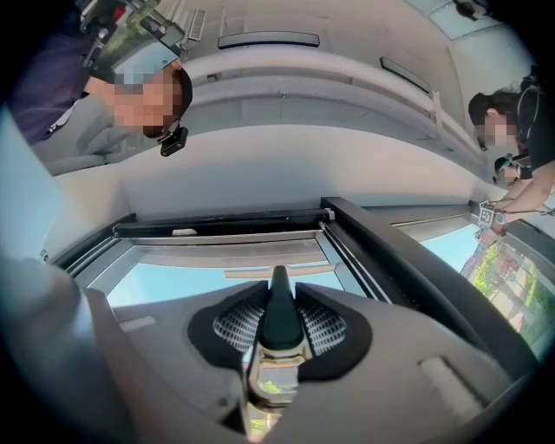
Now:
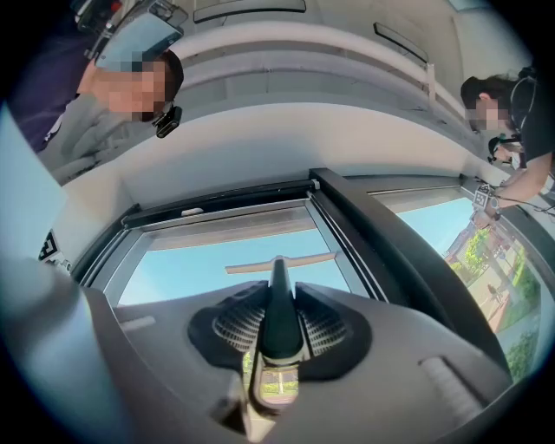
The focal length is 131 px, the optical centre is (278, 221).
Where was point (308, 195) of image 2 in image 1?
[321, 226]
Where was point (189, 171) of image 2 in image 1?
[191, 187]
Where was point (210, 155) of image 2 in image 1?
[215, 173]
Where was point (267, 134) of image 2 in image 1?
[278, 157]
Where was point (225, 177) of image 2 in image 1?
[229, 199]
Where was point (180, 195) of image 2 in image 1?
[180, 212]
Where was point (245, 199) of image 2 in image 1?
[248, 225]
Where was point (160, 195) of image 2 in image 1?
[159, 209]
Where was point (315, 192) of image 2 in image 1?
[329, 223]
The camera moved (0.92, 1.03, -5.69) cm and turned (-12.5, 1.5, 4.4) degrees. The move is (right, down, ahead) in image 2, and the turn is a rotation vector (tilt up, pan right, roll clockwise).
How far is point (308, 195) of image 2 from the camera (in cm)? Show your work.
Match in image 1: (321, 226)
Lens distortion: small
Corrected for the turn = (321, 226) rotated by (12.5, -1.5, -4.4) degrees = (317, 194)
Parallax in x = 317 - 308 = 9 px, too small to triangulate
Estimated depth ≈ 39.0 cm
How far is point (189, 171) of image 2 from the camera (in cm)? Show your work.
Match in image 1: (191, 187)
Lens distortion: too large to triangulate
Estimated depth ≈ 41.4 cm
